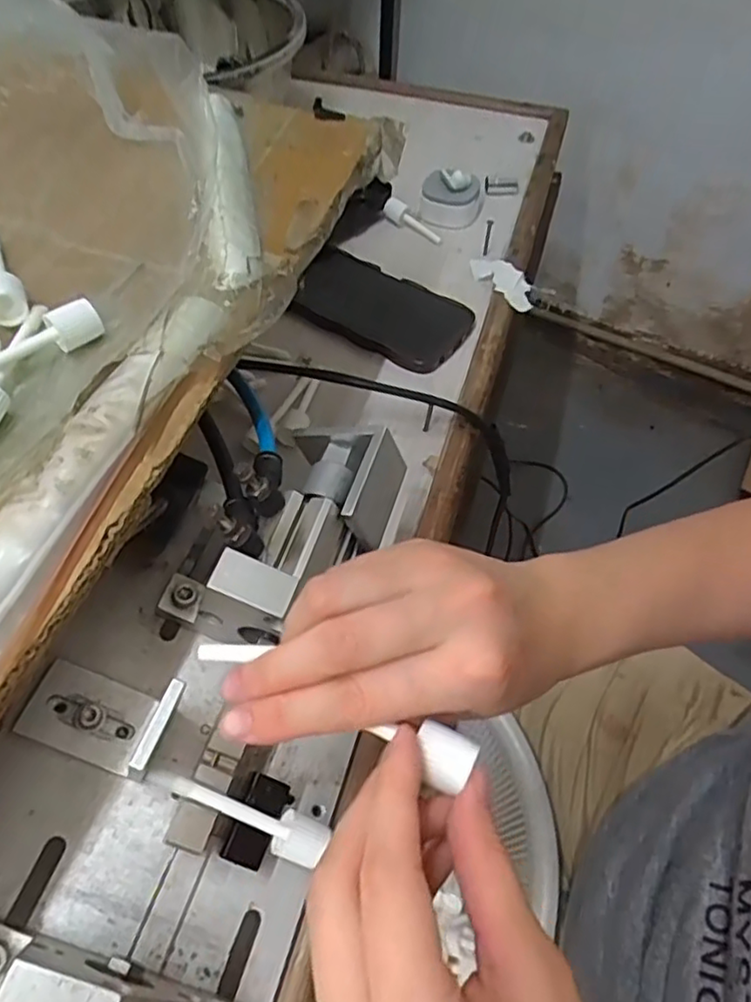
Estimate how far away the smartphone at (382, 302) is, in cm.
54.4
